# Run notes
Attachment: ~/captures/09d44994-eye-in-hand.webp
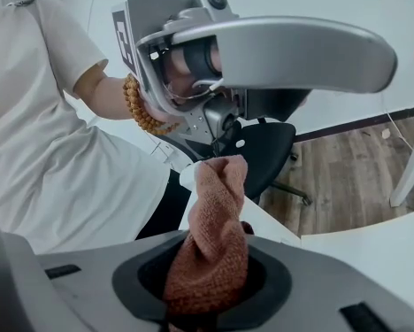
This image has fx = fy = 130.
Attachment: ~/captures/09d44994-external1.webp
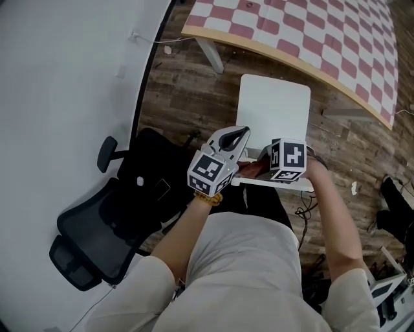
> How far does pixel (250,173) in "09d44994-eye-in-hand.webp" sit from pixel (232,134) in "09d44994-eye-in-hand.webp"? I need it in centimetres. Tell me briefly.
They're about 42.9 cm apart.
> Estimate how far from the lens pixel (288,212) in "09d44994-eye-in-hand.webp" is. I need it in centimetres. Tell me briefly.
About 78.9 cm from the camera.
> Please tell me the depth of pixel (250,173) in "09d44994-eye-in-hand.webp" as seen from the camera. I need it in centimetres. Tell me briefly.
It's about 66.8 cm away.
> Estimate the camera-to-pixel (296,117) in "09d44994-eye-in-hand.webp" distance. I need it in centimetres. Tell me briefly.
The camera is 86.7 cm from pixel (296,117) in "09d44994-eye-in-hand.webp".
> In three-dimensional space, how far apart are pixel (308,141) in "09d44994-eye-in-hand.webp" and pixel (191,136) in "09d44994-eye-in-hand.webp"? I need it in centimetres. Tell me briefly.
My estimate is 121.2 cm.
